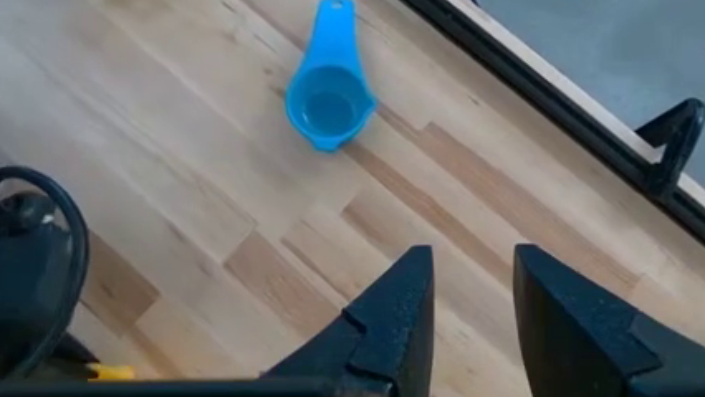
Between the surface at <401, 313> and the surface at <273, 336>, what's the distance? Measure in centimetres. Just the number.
38.1
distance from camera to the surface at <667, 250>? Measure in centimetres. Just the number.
43.5
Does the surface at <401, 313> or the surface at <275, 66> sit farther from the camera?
surface at <275, 66>
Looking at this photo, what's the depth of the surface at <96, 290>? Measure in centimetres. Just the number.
44.9
